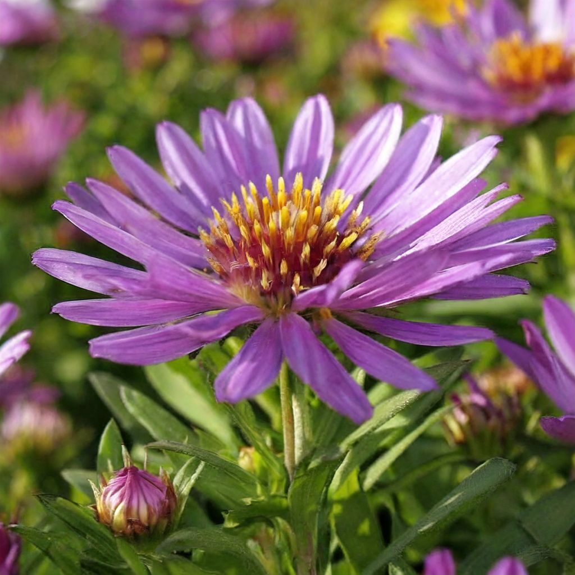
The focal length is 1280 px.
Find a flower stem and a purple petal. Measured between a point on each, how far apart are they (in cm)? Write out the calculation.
Flower stem: pixel (287, 420), depth ~ 10.2 cm
Purple petal: pixel (170, 338), depth ~ 9.6 cm
Difference in the image plane ~ 1.1 cm
Depth difference = 10.2 - 9.6 = 0.6 cm
Distance = sqrt(difference in the image plane**2 + depth difference**2) = sqrt(1.1**2 + 0.6**2) = 1.3 cm
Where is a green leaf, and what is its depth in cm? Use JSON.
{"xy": [211, 461], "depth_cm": 9.7}
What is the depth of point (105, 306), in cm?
9.8
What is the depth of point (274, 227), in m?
0.116
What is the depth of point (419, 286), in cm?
9.6
